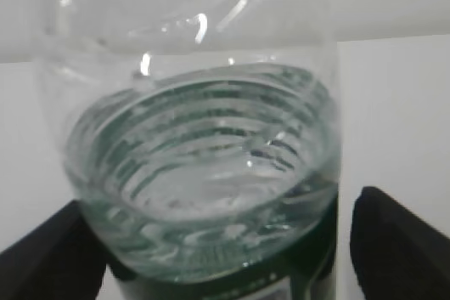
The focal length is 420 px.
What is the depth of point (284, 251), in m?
0.084
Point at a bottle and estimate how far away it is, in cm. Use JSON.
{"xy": [135, 53], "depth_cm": 35.3}
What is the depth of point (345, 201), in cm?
19.5
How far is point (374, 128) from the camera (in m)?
0.238
